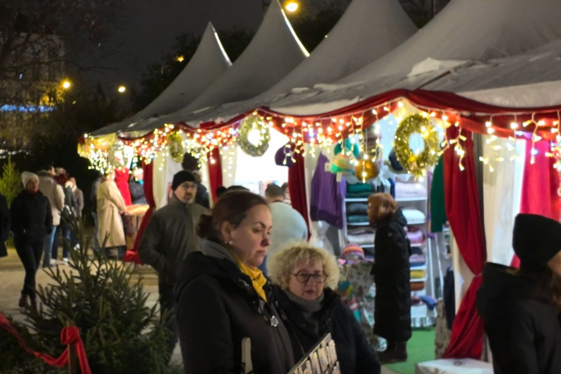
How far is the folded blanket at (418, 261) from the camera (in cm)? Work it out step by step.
Edge pixels: (409, 260), (426, 260)
True size: about 19.6 cm
Size in the image = 426 - 409 = 17 px
Focal length: about 730 px
Depth = focal length * true size / size in the image = 730 * 19.6 / 17 = 841.6 cm
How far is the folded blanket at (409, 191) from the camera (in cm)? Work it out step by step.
Edge pixels: (395, 191), (426, 191)
True size: about 37.9 cm
Size in the image = 426 - 395 = 31 px
Depth = focal length * true size / size in the image = 730 * 37.9 / 31 = 892.5 cm
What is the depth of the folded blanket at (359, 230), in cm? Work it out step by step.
Edge pixels: (347, 231), (373, 230)
True size: about 31.8 cm
Size in the image = sqrt((373 - 347)^2 + (231 - 230)^2) = 26 px
Depth = focal length * true size / size in the image = 730 * 31.8 / 26 = 892.8 cm
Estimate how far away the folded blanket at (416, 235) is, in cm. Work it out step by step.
Edge pixels: (406, 235), (424, 235)
True size: about 20.6 cm
Size in the image = 424 - 406 = 18 px
Depth = focal length * true size / size in the image = 730 * 20.6 / 18 = 835.4 cm
